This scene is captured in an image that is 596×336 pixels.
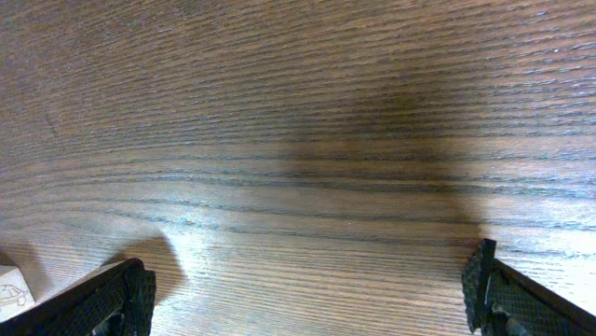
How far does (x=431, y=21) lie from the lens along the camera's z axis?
8.5 cm

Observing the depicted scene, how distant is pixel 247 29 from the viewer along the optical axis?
103 millimetres

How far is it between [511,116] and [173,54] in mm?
115

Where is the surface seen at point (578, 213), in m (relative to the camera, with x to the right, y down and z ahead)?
(0.081, 0.013, 0.085)

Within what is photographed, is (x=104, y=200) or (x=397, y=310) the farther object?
(x=104, y=200)

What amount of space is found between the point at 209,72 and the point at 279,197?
0.177 feet

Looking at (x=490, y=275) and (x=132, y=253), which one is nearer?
(x=490, y=275)

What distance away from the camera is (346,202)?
108 millimetres

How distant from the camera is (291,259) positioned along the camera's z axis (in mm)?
123

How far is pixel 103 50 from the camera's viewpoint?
0.416 ft

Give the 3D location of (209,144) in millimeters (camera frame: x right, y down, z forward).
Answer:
(-34, -9, 121)

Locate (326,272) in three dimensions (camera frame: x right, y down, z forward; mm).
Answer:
(12, 41, 119)

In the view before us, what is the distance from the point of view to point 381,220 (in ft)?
0.347

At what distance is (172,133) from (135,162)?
0.028 meters

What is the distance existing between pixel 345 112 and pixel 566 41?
5.9cm

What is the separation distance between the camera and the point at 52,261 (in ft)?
0.611

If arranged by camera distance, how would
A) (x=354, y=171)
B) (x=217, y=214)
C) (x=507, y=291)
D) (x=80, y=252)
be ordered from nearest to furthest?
(x=507, y=291) → (x=354, y=171) → (x=217, y=214) → (x=80, y=252)

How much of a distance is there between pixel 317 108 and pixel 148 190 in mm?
90

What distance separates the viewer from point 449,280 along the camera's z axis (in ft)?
0.340

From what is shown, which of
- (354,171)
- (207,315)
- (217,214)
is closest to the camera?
(354,171)

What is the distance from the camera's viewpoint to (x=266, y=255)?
0.127 meters

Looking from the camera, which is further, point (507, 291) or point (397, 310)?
point (397, 310)

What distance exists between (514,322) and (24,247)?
0.257 metres
